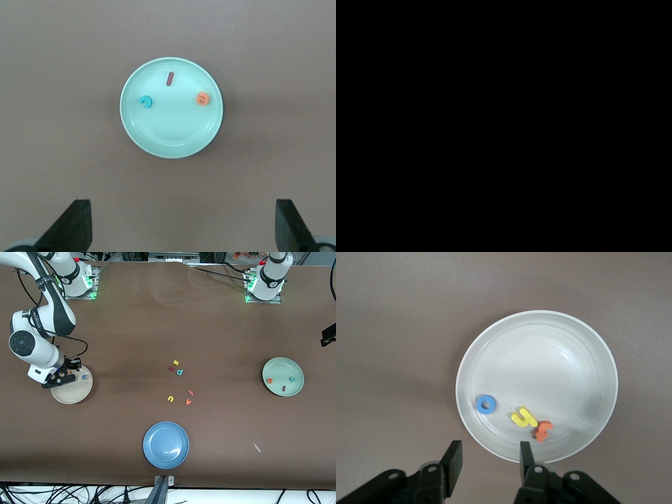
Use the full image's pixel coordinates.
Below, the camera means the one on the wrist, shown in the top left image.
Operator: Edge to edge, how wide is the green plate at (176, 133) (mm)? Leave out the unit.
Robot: 197
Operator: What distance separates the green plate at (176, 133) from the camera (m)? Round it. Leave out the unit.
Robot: 0.63
